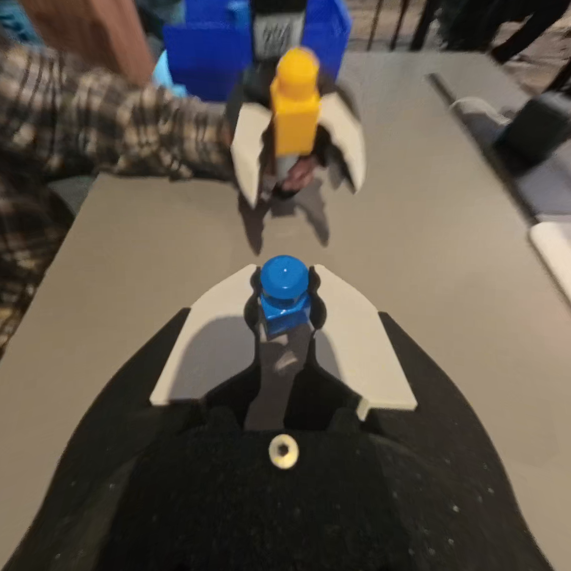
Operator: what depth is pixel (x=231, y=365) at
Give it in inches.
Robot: Around 2.8 in.
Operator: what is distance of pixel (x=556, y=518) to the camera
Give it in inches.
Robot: Around 6.8 in.
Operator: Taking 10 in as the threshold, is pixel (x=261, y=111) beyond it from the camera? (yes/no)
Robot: No.
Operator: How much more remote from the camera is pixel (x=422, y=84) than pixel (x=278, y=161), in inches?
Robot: Around 9.9 in.
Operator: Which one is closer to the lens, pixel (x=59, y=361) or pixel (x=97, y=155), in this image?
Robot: Pixel (x=59, y=361).
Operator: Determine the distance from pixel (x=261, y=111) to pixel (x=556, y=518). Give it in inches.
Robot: Around 15.0 in.
